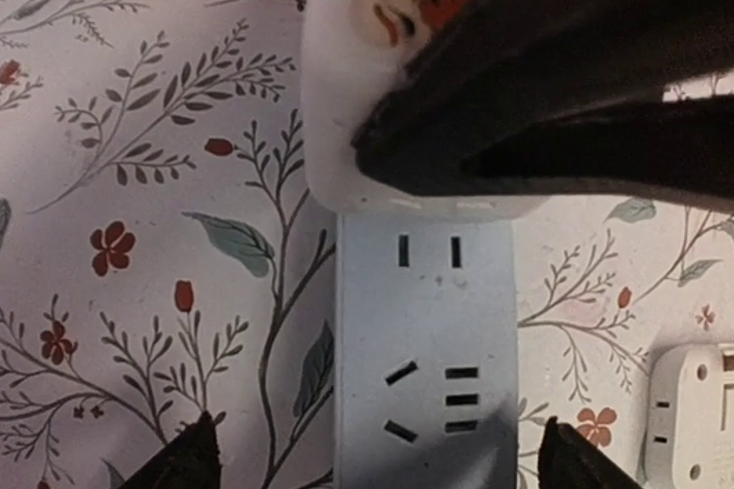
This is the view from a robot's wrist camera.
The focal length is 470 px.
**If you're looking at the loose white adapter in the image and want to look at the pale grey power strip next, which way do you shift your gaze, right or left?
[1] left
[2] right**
1

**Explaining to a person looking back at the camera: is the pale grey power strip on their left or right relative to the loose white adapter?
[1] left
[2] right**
2

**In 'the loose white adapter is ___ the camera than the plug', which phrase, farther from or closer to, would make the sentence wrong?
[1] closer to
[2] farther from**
1

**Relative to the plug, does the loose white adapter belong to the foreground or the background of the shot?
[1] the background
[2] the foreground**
1

